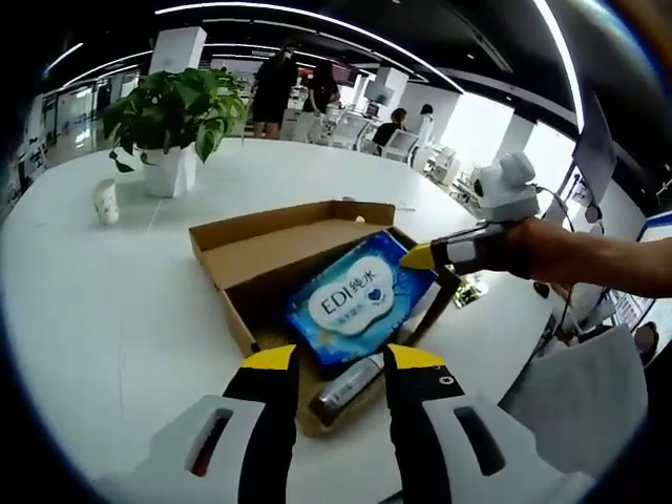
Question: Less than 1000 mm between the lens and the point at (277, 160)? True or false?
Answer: true

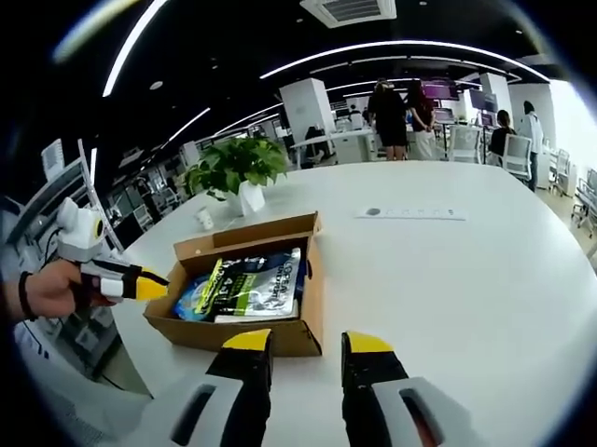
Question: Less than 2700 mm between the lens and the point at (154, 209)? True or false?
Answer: false

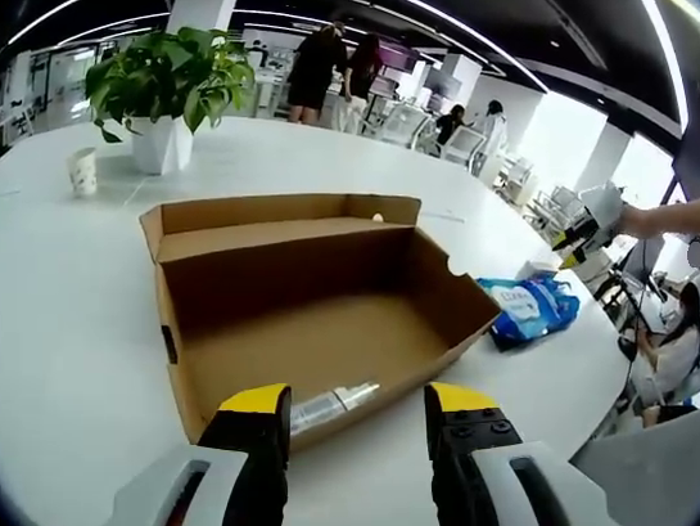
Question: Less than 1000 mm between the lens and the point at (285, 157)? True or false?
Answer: true

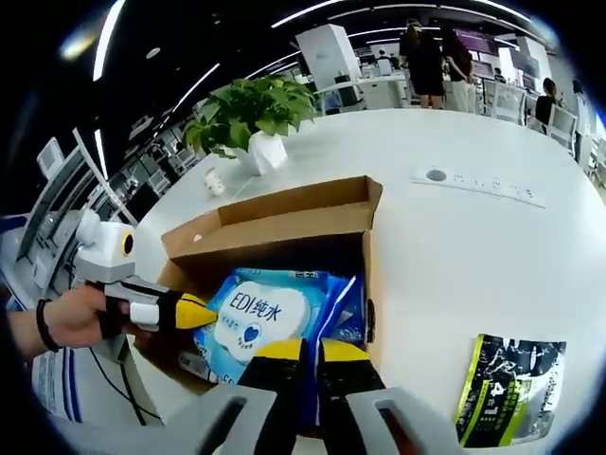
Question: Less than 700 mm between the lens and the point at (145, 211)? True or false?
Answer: false

